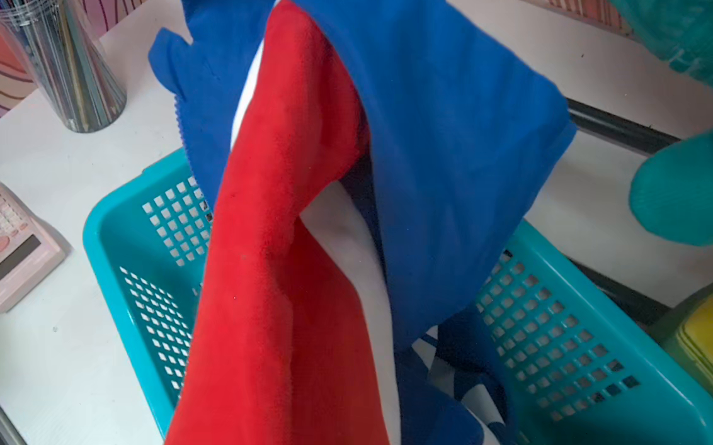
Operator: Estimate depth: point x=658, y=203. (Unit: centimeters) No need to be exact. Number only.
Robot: 21
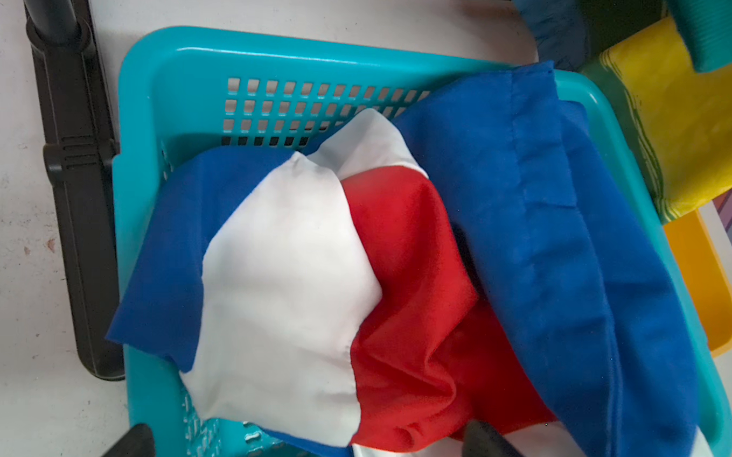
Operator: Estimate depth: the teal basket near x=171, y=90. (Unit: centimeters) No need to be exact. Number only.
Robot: 17
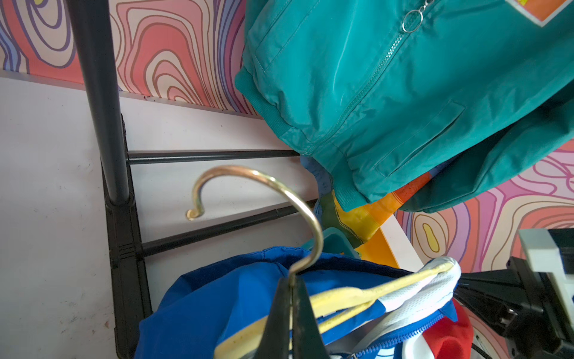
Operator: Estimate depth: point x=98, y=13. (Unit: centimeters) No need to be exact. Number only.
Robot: 13
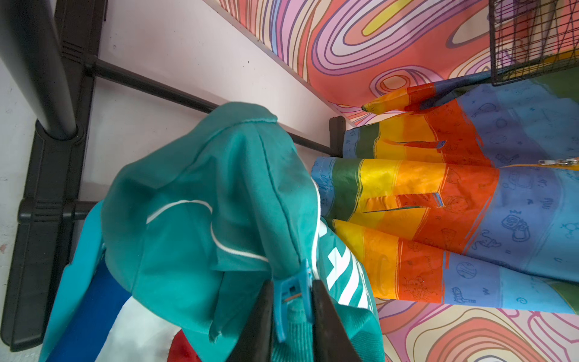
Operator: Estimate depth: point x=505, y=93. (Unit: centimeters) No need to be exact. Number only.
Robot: 35
